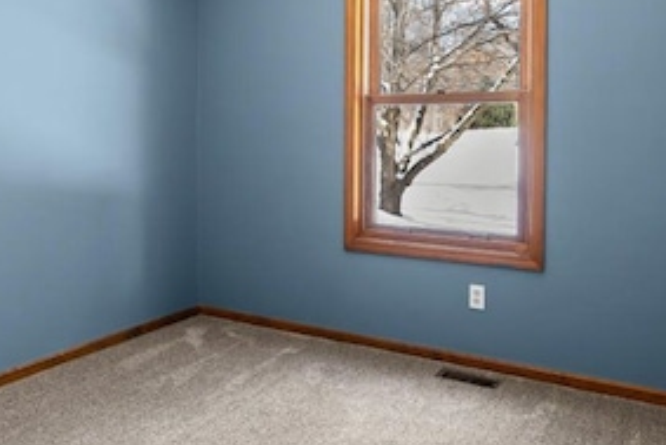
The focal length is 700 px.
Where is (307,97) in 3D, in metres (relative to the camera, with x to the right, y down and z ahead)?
(-0.16, -0.72, 3.93)

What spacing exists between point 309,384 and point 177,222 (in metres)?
1.40

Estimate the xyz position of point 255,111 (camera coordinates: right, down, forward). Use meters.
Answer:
(-0.47, -0.67, 4.09)

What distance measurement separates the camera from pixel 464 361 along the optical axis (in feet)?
12.1

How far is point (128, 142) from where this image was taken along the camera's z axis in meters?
3.75

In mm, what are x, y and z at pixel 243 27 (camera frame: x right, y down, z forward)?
(-544, -1178, 4064)

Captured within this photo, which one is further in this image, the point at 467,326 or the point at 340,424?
the point at 467,326

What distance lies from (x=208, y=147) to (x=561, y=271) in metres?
2.10

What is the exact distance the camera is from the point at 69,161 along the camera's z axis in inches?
133

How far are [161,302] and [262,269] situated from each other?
24.8 inches

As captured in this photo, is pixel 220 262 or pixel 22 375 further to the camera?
pixel 220 262

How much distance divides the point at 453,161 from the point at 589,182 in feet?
2.35

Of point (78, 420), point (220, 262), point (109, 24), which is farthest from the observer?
point (220, 262)

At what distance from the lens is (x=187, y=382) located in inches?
129

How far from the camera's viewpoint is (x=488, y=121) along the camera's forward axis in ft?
12.0

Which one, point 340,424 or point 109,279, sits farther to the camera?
point 109,279

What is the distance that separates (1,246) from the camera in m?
3.05

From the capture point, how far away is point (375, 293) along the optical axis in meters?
3.88

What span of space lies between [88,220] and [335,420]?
1603mm

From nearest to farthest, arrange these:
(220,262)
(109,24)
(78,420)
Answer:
(78,420), (109,24), (220,262)

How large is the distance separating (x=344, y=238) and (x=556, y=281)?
1.08m

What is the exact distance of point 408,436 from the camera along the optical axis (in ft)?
9.35

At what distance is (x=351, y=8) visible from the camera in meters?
3.76
